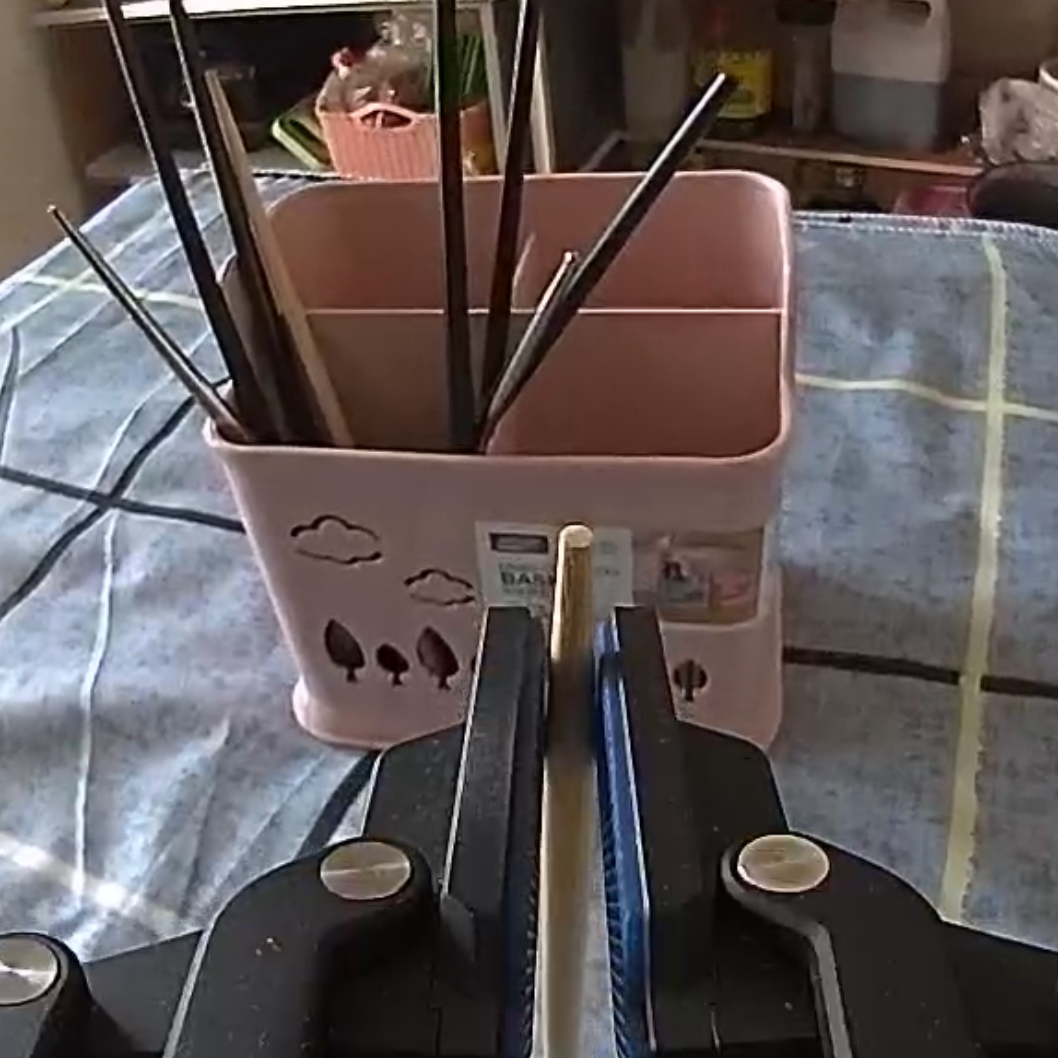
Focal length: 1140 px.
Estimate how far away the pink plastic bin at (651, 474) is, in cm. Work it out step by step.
Physical size ≈ 13.8 cm
Edge pixels: (220, 462), (784, 456)
Apparent size = sqrt((784 - 220)^2 + (462 - 456)^2) = 564 px
Distance = focal length * physical size / apparent size = 1140 * 13.8 / 564 = 27.9 cm
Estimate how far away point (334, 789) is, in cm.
30.7
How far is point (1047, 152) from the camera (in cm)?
137.3
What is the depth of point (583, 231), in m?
0.328
